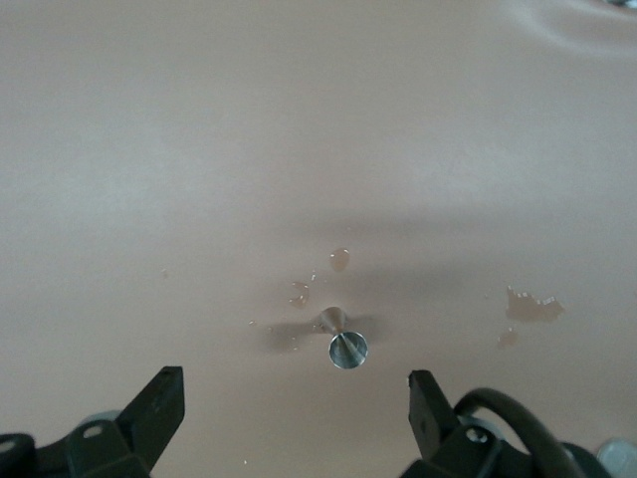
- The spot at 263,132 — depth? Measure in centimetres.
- It's roughly 53.2 cm from the lens.
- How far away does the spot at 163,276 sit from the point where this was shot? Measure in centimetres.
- About 53.3 cm.
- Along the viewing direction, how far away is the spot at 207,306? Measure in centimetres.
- Roughly 54.6 cm from the viewpoint.
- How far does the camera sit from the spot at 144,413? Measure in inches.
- Around 4.7 in.
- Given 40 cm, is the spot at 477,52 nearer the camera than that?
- No
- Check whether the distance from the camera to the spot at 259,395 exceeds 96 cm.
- No
